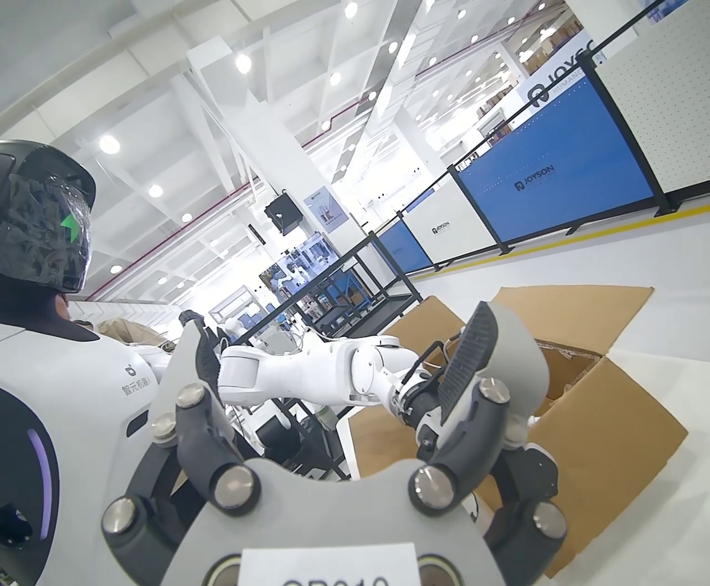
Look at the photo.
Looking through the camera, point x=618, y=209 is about 1915 mm away.
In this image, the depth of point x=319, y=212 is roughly 4621 mm.
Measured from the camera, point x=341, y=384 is 434 mm away.
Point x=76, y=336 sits 397 mm from the camera.
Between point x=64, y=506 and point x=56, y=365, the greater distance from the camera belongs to point x=56, y=365.
